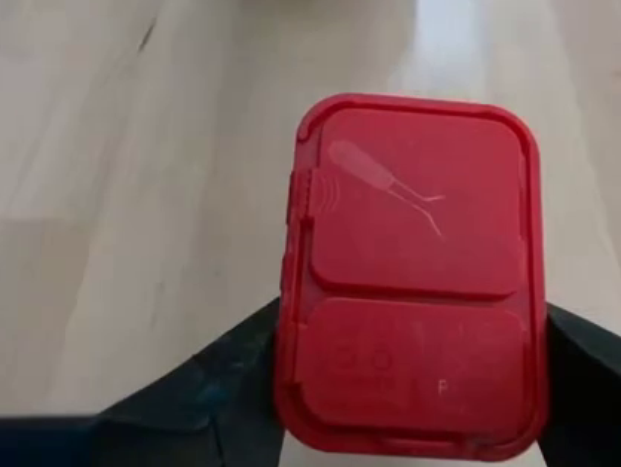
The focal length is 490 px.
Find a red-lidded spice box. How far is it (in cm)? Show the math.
Location: (413, 277)
Edges: (407, 455), (428, 100)
Apparent size = sqrt((428 - 407)^2 + (455 - 100)^2) = 356 px
Real size: about 6.3 cm
Depth = focal length * real size / apparent size = 490 * 6.3 / 356 = 8.7 cm
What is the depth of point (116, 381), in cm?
19.0
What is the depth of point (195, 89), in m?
0.261
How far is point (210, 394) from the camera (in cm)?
6.4
